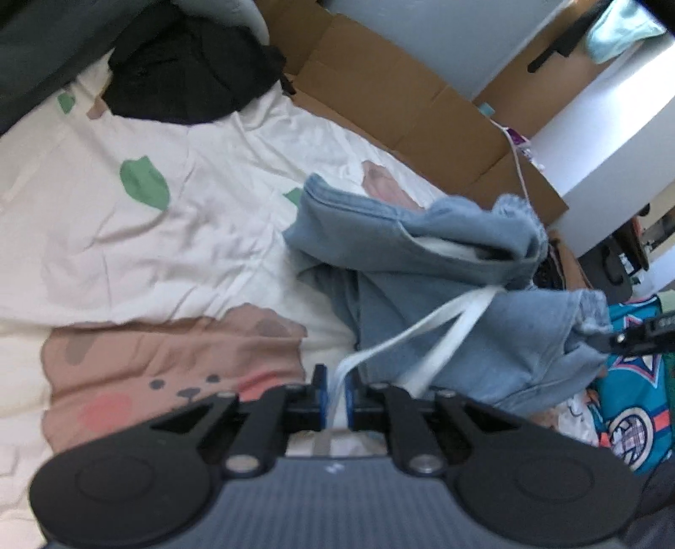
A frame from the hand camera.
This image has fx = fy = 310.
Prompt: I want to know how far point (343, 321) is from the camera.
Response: about 12.1 inches

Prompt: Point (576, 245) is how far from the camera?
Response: about 28.9 inches

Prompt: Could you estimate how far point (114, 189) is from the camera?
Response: about 8.7 inches

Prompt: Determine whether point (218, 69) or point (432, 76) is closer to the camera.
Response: point (218, 69)

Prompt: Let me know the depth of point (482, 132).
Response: about 23.7 inches

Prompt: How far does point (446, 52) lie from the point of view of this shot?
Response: about 20.4 inches

